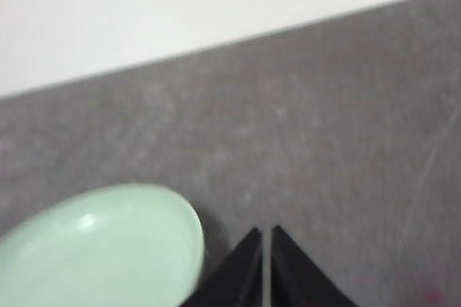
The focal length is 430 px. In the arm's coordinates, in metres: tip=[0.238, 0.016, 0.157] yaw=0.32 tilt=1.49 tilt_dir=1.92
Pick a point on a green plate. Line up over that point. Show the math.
Green plate: at (78, 282)
Spot straight below the gripper: below the image
Offset right in the image ~ -0.186 m
Offset up in the image ~ 0.150 m
Image right, in the arm's axes = (cos(yaw), sin(yaw)) = (cos(0.32), sin(0.32)) = (0.949, 0.315)
Image up, in the arm's axes = (-sin(yaw), cos(yaw)) = (-0.315, 0.949)
Move = offset right * image right + offset up * image up = -0.186 * (0.949, 0.315) + 0.150 * (-0.315, 0.949) = (-0.224, 0.084) m
Target = tip + move = (0.238, 0.016) + (-0.224, 0.084) = (0.014, 0.100) m
Length of the move = sqrt((-0.224)**2 + 0.084**2) = 0.239 m
Lined up already (within 0.02 m)? 0.239 >= 0.02, so no
